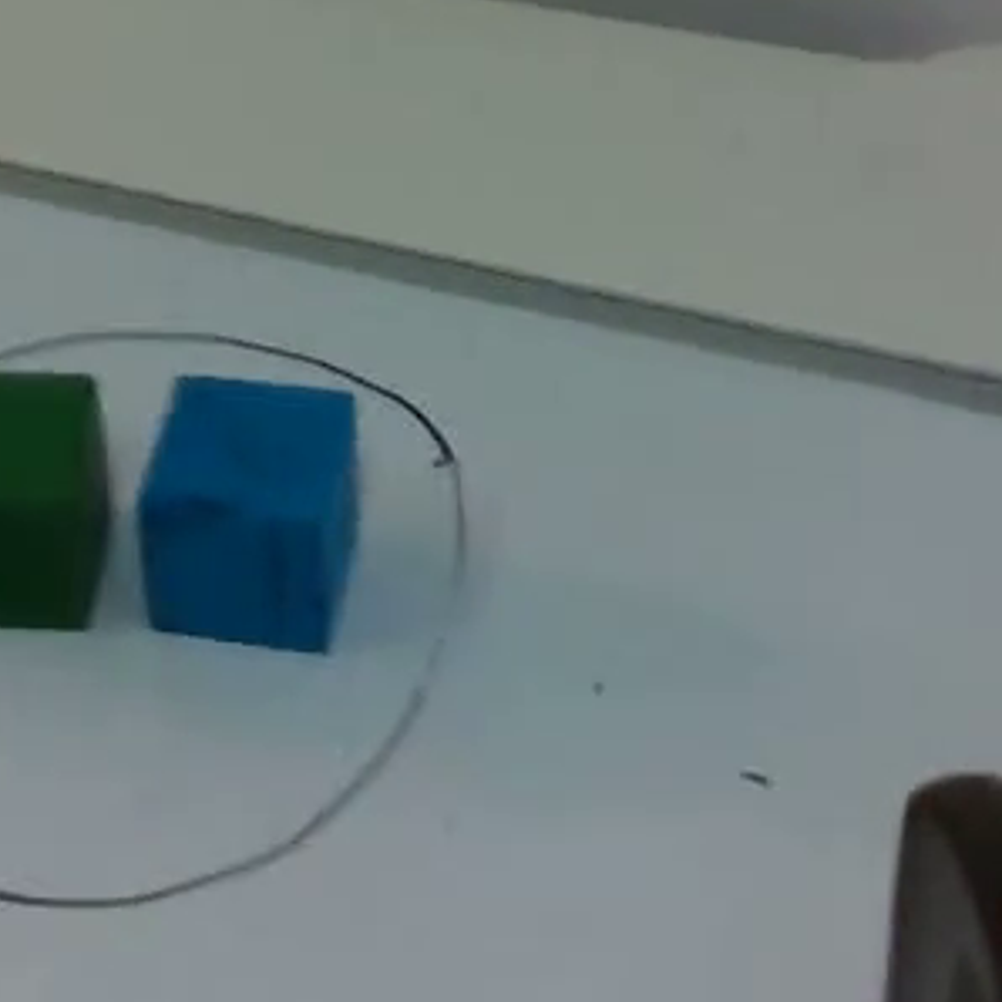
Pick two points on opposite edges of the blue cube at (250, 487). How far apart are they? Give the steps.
Real span: about 6.8 cm
Edge pixels: (234, 640), (261, 383)
Span in pixels = sqrt((261 - 234)^2 + (640 - 383)^2) = 258 px
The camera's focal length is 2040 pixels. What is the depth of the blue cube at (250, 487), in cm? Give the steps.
Depth = focal length * real span / span in pixels = 2040 * 6.8 / 258 = 53.8 cm
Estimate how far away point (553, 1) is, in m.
0.826
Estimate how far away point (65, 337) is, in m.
0.635
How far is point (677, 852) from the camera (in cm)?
48.4
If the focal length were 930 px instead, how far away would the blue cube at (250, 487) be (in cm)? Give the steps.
Depth = focal length * real span / span in pixels = 930 * 6.8 / 258 = 24.5 cm
